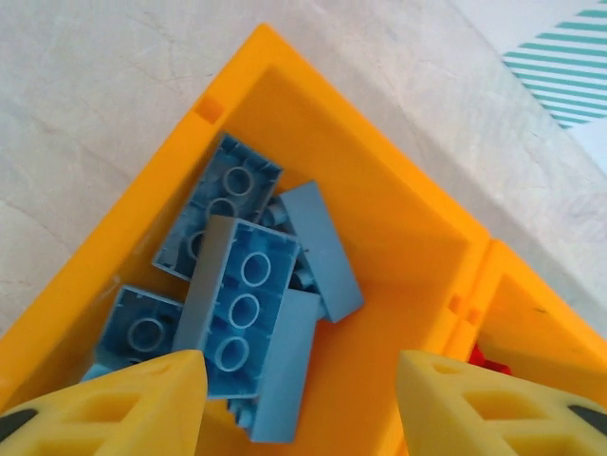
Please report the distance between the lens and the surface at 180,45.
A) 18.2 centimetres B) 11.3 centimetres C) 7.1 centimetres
A)
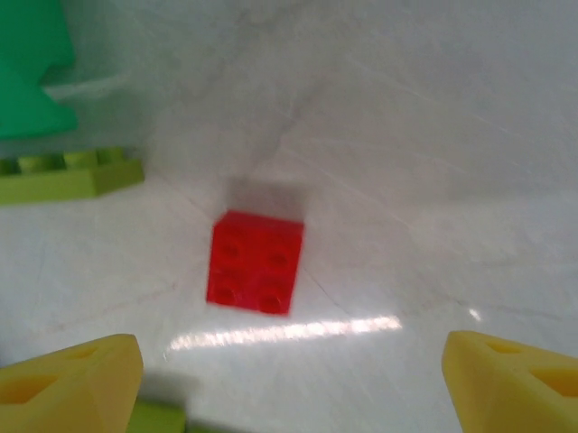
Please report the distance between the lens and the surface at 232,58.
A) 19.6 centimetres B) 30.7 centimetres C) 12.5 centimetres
C)
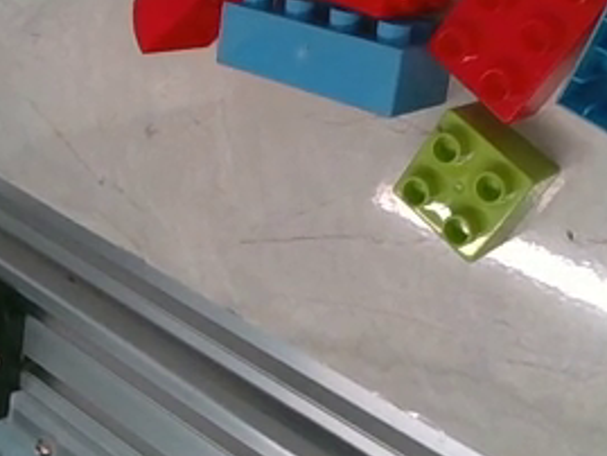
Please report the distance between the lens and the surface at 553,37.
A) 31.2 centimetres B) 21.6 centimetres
B)
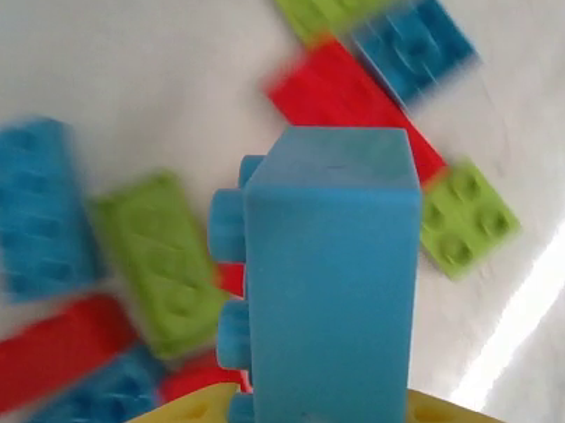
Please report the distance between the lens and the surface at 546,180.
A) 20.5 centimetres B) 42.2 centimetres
A)
